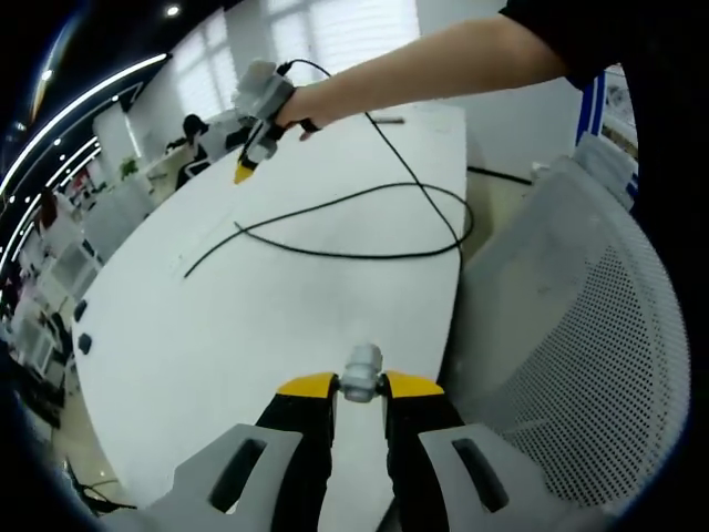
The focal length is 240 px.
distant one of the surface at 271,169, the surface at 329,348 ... the surface at 271,169
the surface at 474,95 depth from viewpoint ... 1468 millimetres
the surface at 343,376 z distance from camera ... 109 millimetres
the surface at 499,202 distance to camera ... 1695 millimetres
